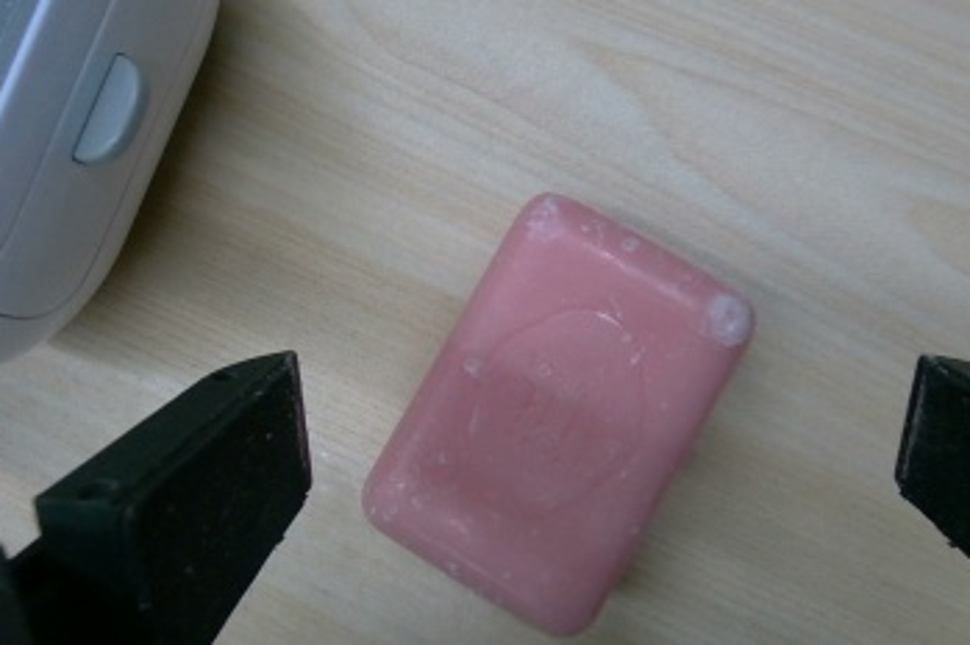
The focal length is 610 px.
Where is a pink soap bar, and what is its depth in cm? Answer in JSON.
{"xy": [546, 437], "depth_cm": 11.4}
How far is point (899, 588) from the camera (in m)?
0.138
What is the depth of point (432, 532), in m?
0.115
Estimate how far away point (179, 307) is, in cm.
14.8
